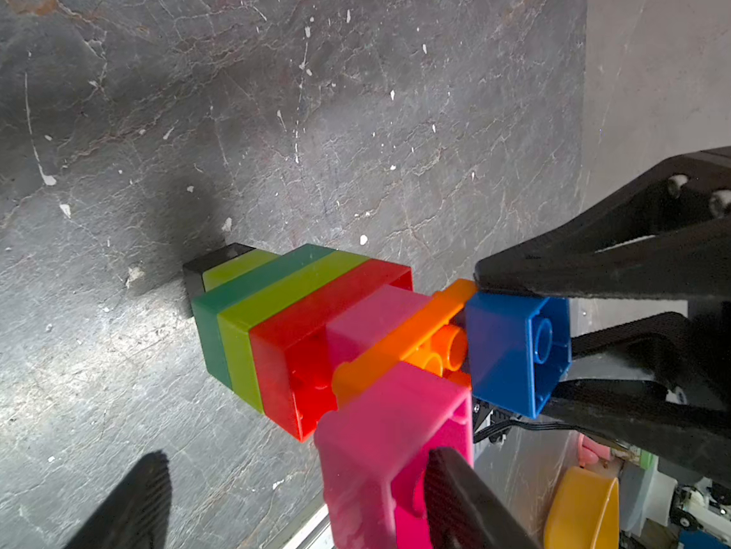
Prompt: So how far away from us is the point at (x=478, y=383) in this picture? (Unit: millimeters)
Response: About 143 millimetres.

Prompt: Distance of the blue brick at pixel (x=514, y=354) from the lens? (Unit: millimeters)
Response: About 131 millimetres.

Prompt: Is the point at (x=439, y=491) nearer the camera than the point at (x=666, y=116) is? Reply YES or NO.
Response: YES.

Prompt: How far is the pink brick at pixel (x=388, y=487) from me, looking through this camera? (Unit: millimeters)
Response: About 88 millimetres.

Prompt: Work out how far the point at (x=121, y=63) is from the camera's viewpoint. (Unit: millimeters)
Response: About 159 millimetres.

